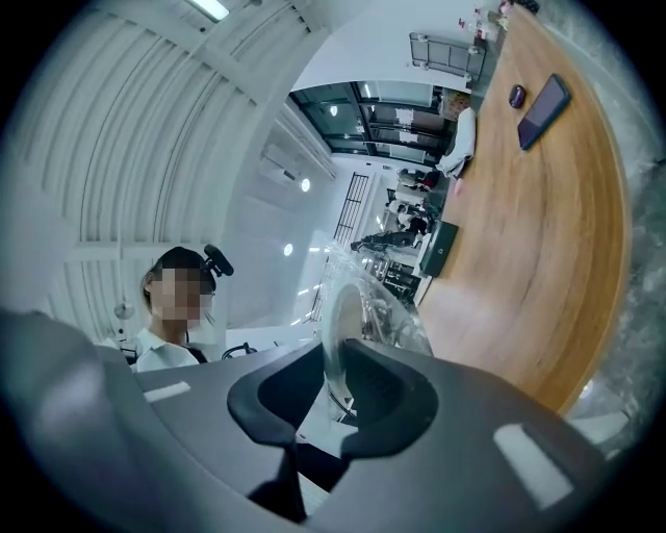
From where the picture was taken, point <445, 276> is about 540 millimetres away.
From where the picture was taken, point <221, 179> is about 1389 millimetres away.
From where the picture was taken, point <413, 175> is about 4816 millimetres away.
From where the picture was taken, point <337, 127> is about 4371 millimetres away.
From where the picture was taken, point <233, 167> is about 1356 millimetres away.
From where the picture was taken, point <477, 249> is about 349 millimetres away.
